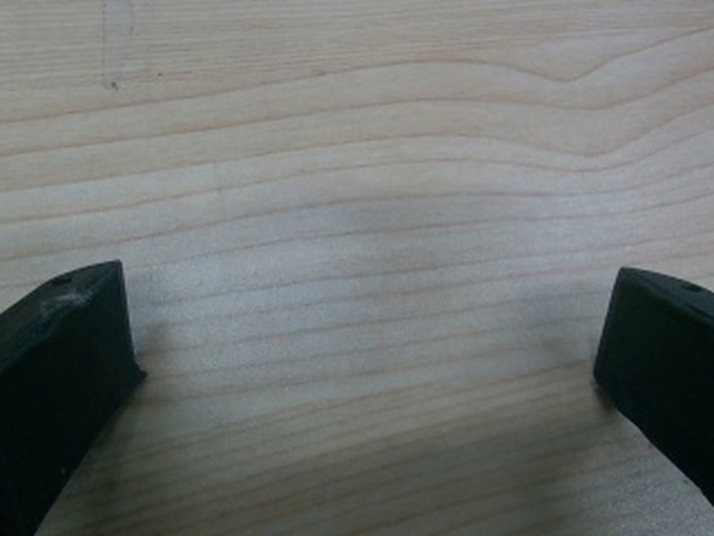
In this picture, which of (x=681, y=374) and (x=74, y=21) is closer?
(x=681, y=374)

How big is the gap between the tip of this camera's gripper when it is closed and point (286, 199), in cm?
2.9

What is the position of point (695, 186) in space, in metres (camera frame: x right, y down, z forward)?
(0.082, -0.020, 0.124)

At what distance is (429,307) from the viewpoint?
0.348 ft

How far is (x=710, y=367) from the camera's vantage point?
0.226ft

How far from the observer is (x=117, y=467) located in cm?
8.8

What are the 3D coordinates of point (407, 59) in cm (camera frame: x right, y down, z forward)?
(1.4, -5.8, 13.7)

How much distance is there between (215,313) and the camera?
0.102 meters

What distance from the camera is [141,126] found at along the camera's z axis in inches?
4.72

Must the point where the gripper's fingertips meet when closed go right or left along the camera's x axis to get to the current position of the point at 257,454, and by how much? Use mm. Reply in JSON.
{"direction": "left", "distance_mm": 20}

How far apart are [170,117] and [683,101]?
13.7 cm

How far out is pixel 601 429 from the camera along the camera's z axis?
0.319 feet

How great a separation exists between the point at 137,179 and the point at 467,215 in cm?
8.0

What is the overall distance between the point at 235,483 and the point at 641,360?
0.239 ft

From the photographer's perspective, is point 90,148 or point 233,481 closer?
point 233,481

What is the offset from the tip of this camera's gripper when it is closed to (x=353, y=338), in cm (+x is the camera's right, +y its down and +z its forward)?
(-0.1, 0.7, -1.2)

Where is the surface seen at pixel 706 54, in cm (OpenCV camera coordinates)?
(9.8, -6.0, 14.5)

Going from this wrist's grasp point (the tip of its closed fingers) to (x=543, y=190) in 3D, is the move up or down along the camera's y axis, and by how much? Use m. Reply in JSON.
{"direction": "up", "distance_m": 0.026}

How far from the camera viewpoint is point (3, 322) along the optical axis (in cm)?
6.1

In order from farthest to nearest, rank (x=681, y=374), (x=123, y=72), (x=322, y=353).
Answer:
(x=123, y=72) → (x=322, y=353) → (x=681, y=374)

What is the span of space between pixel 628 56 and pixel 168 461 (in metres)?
0.157

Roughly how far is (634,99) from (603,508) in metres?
0.104

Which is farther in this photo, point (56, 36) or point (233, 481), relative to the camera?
point (56, 36)

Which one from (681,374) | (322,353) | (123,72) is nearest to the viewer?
(681,374)

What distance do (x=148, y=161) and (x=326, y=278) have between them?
0.054 meters

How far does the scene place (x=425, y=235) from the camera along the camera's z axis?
0.372 ft

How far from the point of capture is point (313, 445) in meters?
0.092
